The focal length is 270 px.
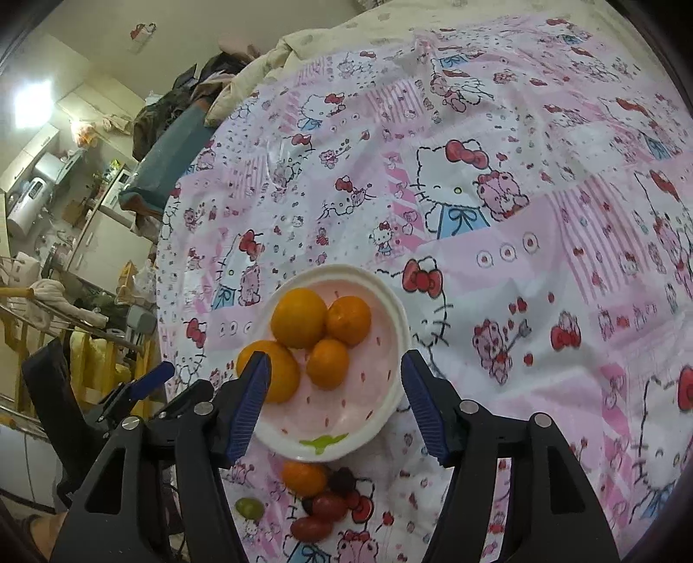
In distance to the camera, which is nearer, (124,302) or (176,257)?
(176,257)

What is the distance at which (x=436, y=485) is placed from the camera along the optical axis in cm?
15.3

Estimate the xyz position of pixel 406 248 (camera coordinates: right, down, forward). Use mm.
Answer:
(67, -39, 250)

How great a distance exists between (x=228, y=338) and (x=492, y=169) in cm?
37.2

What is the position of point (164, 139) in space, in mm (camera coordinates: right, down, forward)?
(-444, -386, 506)

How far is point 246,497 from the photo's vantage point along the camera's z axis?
0.217 m

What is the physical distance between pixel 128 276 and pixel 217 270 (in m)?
1.895

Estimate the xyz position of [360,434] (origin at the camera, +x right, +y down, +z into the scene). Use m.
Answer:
(0.019, 0.116, 0.190)

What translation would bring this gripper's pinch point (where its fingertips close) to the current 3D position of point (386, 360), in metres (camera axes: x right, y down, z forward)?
(0.043, 0.026, 0.097)

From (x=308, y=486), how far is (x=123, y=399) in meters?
0.188

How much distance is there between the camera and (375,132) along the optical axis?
0.326m

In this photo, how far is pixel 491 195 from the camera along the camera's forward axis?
0.703 feet

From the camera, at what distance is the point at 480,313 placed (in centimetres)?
18.5

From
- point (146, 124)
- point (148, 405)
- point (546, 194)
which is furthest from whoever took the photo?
point (148, 405)

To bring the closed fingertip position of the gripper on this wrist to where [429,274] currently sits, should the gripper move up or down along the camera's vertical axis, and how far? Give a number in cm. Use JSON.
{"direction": "up", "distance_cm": 4.9}

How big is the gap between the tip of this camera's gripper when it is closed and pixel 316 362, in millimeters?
104

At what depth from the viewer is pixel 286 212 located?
35.9 centimetres

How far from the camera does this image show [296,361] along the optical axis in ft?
0.913

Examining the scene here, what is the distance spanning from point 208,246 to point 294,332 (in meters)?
0.294

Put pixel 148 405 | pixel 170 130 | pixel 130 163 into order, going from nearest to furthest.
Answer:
pixel 170 130 → pixel 148 405 → pixel 130 163

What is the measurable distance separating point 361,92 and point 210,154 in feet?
1.150

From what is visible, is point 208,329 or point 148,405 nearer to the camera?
point 208,329

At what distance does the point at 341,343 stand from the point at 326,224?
0.500 feet

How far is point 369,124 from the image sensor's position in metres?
0.348

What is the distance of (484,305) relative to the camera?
0.608 ft

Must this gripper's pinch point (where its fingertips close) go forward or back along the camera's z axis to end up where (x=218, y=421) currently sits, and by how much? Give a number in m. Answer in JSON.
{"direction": "back", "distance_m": 0.057}

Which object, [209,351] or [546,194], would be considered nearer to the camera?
[546,194]
